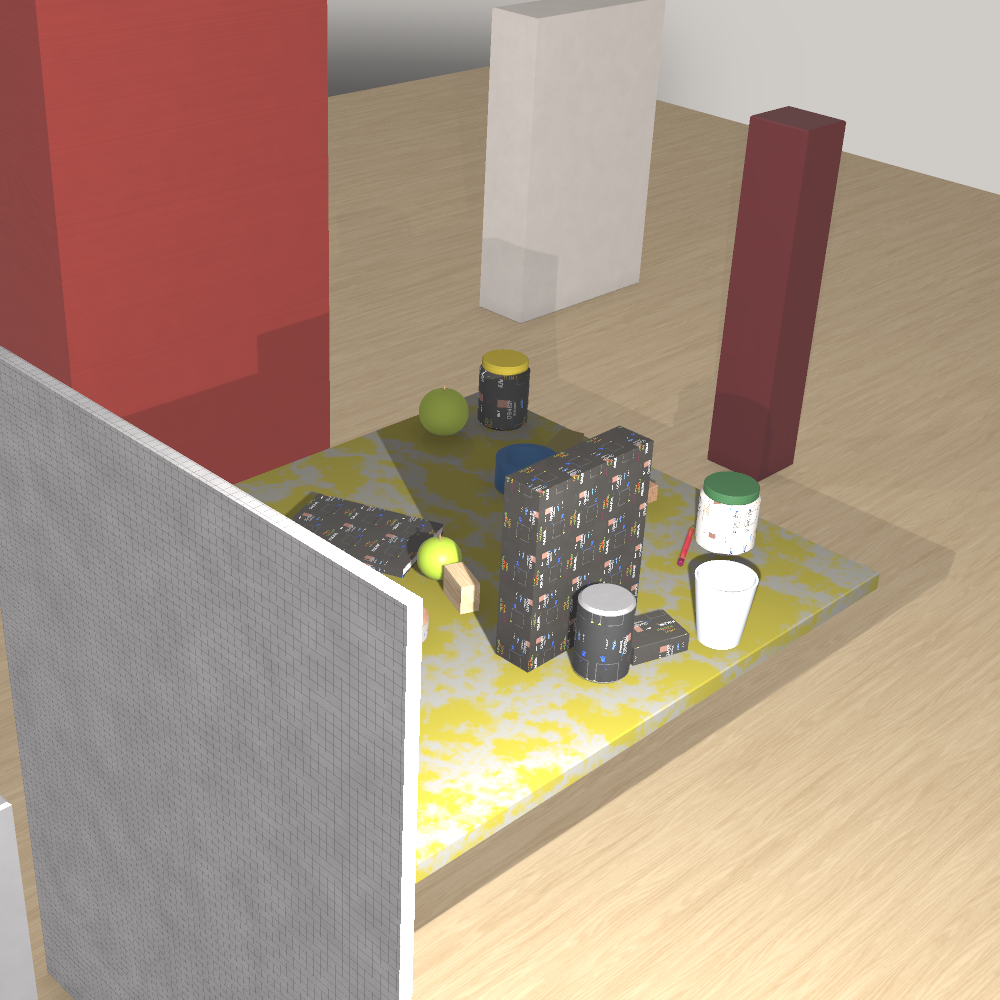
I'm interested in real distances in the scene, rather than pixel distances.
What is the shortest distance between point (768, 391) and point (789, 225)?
44.6 cm

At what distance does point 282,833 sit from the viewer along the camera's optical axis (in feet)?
5.917

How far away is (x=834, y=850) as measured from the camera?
113.13 inches

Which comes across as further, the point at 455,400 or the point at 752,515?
the point at 455,400

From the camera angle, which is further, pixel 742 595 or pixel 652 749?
pixel 652 749

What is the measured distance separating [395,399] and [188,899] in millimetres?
2582

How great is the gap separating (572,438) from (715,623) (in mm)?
580

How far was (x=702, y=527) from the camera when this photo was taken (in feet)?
7.469

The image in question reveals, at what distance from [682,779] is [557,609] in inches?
45.47

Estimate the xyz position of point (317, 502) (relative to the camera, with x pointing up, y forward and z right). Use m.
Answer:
(-0.004, 2.334, -0.275)

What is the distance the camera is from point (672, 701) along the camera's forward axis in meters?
1.957

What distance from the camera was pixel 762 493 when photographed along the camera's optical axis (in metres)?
4.092

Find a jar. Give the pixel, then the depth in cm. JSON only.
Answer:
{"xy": [728, 513], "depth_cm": 223.9}

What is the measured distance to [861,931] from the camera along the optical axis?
2.693 m

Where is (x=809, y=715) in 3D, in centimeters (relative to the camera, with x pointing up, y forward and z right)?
(-45.1, 323.8, 64.7)

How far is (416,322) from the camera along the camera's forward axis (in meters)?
5.009

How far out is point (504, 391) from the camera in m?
2.567

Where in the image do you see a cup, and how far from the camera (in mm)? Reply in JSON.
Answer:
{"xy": [723, 602], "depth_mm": 2017}

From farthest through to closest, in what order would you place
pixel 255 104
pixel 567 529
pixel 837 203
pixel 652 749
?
1. pixel 837 203
2. pixel 255 104
3. pixel 652 749
4. pixel 567 529
